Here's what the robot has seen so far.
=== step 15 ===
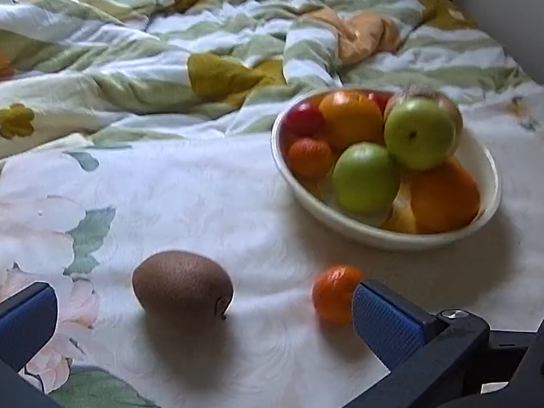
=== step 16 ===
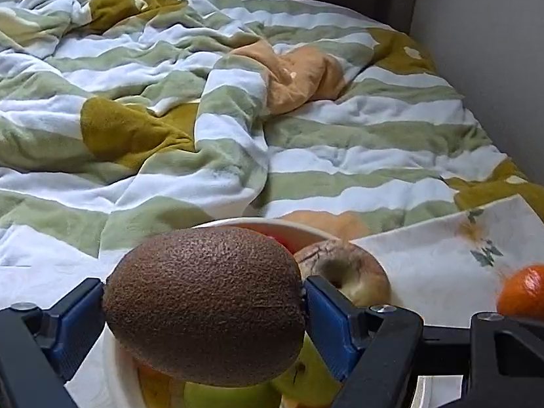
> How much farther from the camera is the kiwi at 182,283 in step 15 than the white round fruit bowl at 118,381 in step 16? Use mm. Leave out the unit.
38
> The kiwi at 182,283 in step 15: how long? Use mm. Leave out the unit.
61
